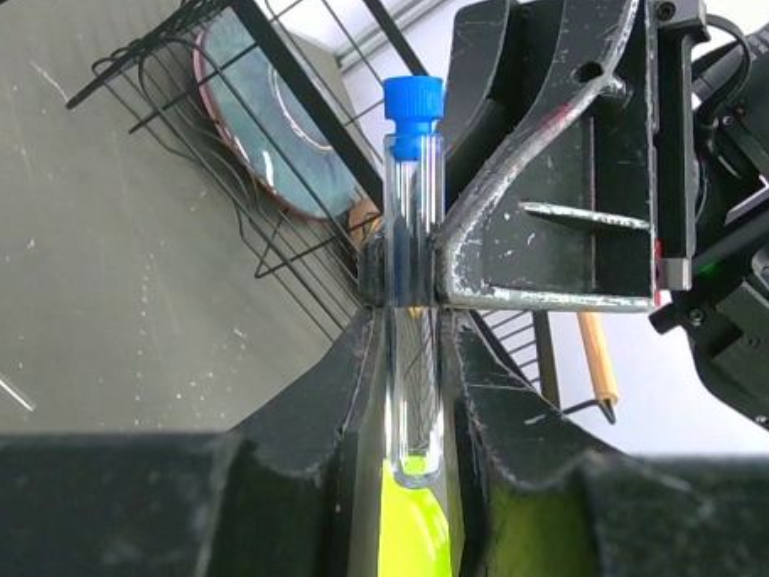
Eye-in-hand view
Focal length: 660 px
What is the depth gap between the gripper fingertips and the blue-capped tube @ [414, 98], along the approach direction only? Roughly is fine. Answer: ~3 centimeters
